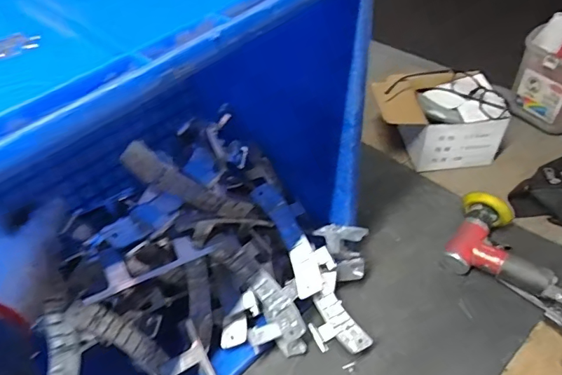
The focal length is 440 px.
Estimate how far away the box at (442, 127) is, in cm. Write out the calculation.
Endpoints: (380, 116), (512, 116)
Physical size ≈ 22.6 cm
Size in the image = 512 − 380 = 132 px
Depth = focal length × physical size / size in the image = 440 × 22.6 / 132 = 75.3 cm
